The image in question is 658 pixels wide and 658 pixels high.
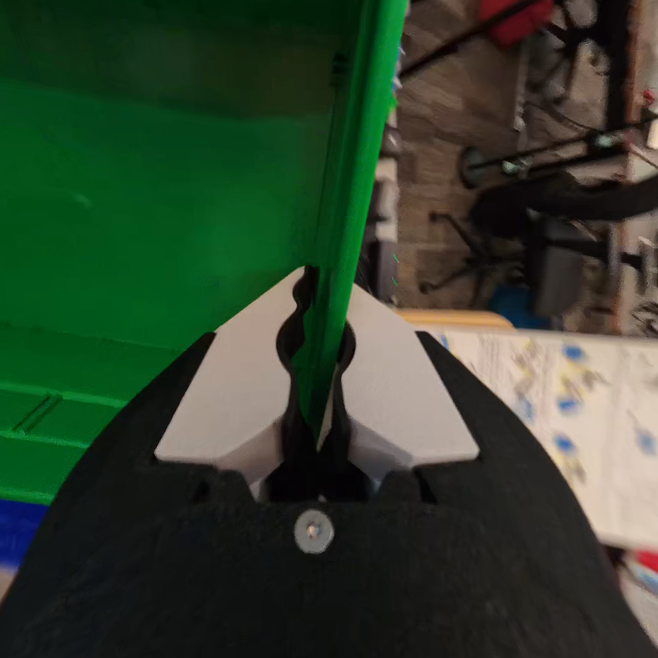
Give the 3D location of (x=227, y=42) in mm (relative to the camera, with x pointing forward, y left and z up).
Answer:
(139, 47, 132)

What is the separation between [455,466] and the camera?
2.58 inches

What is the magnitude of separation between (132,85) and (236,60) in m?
0.05

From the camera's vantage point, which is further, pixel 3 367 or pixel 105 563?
pixel 3 367

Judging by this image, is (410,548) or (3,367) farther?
(3,367)

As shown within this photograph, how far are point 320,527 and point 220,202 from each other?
0.548ft

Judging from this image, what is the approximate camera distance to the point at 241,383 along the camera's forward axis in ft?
0.26

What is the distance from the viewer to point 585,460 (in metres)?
0.47

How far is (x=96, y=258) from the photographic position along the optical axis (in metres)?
0.19

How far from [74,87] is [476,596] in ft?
0.77

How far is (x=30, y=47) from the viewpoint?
0.460ft

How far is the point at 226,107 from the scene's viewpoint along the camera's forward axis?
0.500 ft

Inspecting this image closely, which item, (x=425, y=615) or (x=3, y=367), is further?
(x=3, y=367)

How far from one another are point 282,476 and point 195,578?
92 millimetres

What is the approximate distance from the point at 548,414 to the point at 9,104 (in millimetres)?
601

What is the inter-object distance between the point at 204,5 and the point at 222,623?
0.20 metres

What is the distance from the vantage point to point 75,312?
207mm

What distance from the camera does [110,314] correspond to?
20.7cm

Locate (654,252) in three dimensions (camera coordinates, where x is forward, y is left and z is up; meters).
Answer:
(1.858, -1.786, 0.437)

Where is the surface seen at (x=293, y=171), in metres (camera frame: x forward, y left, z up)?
(0.166, 0.019, 0.083)

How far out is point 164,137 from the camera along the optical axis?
15.9cm
